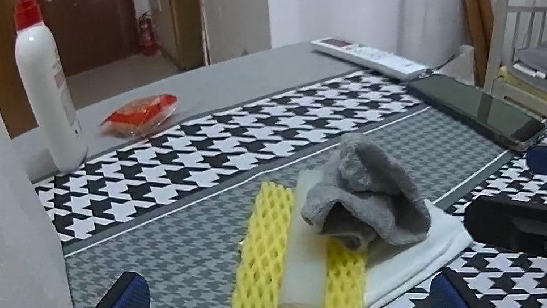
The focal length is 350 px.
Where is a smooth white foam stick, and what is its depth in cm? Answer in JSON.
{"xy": [303, 261], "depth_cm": 17.5}
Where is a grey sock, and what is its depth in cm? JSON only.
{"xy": [368, 198], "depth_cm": 19.1}
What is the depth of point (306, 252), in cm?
17.9
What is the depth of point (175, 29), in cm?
256.7
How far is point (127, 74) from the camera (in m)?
2.881
